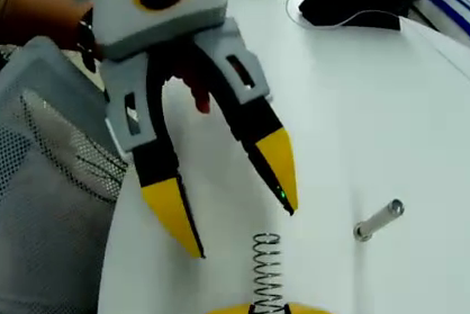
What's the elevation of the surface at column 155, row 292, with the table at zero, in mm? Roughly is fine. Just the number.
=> 0
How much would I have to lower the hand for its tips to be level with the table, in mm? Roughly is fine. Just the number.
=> 42
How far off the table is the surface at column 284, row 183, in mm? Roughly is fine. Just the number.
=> 60
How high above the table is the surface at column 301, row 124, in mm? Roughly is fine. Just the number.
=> 0
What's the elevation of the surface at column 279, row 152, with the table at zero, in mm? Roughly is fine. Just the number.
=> 69
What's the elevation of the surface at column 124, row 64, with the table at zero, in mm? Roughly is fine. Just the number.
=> 112
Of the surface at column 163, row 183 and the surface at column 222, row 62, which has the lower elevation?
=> surface at column 163, row 183
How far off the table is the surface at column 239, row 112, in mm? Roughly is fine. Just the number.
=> 81
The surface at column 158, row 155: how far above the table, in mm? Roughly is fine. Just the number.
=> 83
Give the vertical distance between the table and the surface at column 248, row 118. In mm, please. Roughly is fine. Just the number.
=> 80
